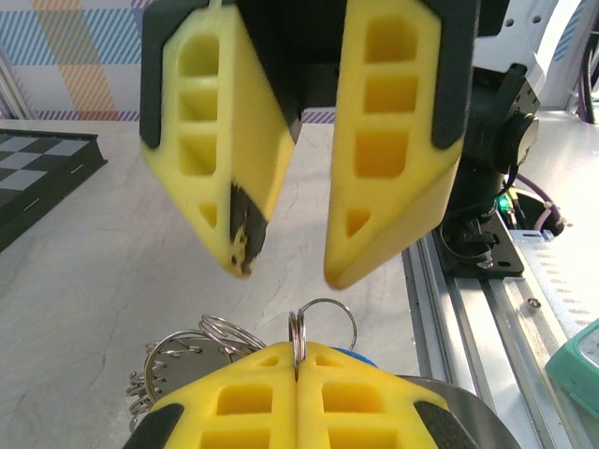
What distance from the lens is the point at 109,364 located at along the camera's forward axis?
0.28 metres

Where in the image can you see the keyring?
(297,335)

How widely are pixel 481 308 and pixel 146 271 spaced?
30.2 cm

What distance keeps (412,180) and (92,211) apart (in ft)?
1.46

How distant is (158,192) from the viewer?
18.09 inches

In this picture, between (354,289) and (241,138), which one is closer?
(241,138)

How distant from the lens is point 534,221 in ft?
1.28

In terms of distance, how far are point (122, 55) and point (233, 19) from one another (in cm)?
69.6

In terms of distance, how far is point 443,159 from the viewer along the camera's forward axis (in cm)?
7.0

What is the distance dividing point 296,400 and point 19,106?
2.915 feet

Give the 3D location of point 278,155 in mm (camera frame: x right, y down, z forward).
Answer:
(-5, -22, 115)

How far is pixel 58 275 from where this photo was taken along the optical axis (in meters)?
0.35

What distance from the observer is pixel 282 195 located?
44.3 centimetres

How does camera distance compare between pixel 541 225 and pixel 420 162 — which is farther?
pixel 541 225

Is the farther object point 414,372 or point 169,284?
point 169,284

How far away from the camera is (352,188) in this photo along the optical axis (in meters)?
0.07

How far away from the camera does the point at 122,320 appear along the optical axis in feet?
1.01

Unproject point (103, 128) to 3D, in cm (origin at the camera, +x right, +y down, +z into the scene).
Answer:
(-32.6, -16.6, 62.3)
